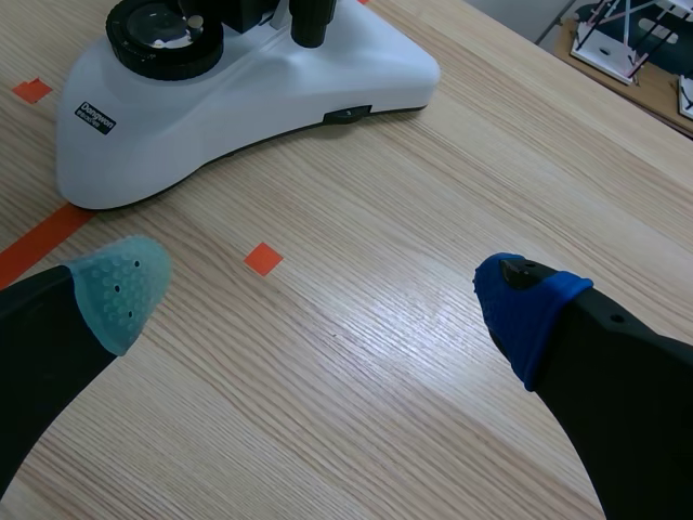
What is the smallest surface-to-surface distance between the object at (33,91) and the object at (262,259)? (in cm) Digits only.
19.4
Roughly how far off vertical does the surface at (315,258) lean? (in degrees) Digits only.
90
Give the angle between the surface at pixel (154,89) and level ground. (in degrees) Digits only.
29
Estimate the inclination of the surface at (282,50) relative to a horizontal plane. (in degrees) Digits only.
28
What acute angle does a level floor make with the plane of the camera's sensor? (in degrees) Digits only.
27
